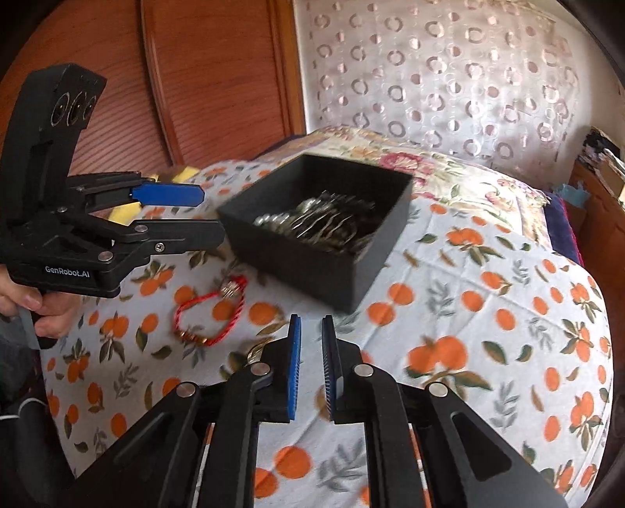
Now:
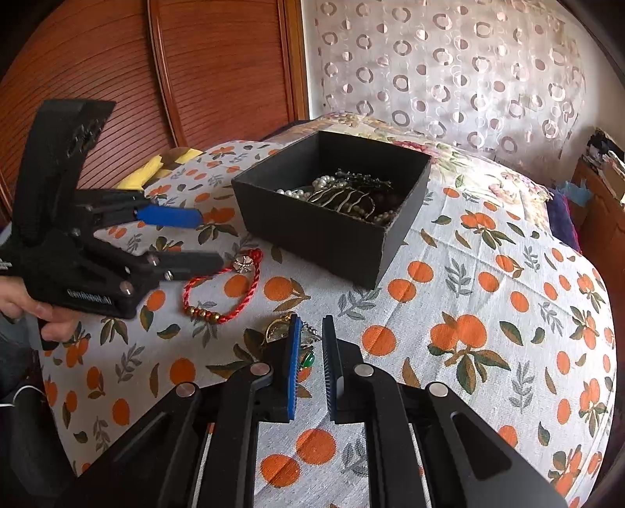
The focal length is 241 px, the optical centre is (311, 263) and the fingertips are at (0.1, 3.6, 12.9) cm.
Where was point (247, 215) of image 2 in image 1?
[233, 240]
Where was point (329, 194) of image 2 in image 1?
[312, 219]
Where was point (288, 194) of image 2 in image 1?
[273, 219]
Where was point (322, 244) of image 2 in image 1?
[301, 272]
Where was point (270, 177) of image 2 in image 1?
[255, 204]
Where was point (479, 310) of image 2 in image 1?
[460, 331]
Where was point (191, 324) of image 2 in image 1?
[181, 347]
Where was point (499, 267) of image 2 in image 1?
[485, 284]
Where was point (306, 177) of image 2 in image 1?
[293, 200]
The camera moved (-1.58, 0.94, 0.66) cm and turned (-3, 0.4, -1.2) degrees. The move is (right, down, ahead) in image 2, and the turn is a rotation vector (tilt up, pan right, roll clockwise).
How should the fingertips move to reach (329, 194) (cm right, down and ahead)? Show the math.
In image 1: (312, 219)
Lens distortion: small
Without the rotation = (312, 219) rotated by (3, -0.4, 1.2) degrees = (311, 206)
Shift in x = 311 - 329 = -18 px
Pixels from centre = 311 - 311 = 0 px
Depth = (focal length * move right - pixels from centre * move ahead) / shift = (241 * (-1.58) - 0 * 0.66) / (-18) = (-380.78 - 0) / (-18) = -380.78 / (-18) = 21.2 cm
Right of the camera: about 1.6 cm
Down from the camera: about -6.3 cm
Offset = (right, down, depth) - fingertips = (1.6, -6.3, 21.2) - (0.1, 3.6, 12.9) = (1.5, -9.9, 8.3) cm
Between the fingers? no
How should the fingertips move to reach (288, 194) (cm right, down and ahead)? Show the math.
In image 1: (273, 219)
Lens distortion: small
Without the rotation = (273, 219) rotated by (3, -0.4, 1.2) degrees = (272, 205)
Shift in x = 272 - 288 = -16 px
Pixels from centre = 272 - 311 = -39 px
Depth = (focal length * move right - pixels from centre * move ahead) / shift = (241 * (-1.58) - (-39) * 0.66) / (-16) = (-380.78 - (-25.74)) / (-16) = -355.04 / (-16) = 22.2 cm
Right of the camera: about -2.2 cm
Down from the camera: about -6.6 cm
Offset = (right, down, depth) - fingertips = (-2.2, -6.6, 22.2) - (0.1, 3.6, 12.9) = (-2.3, -10.2, 9.3) cm
Between the fingers? no
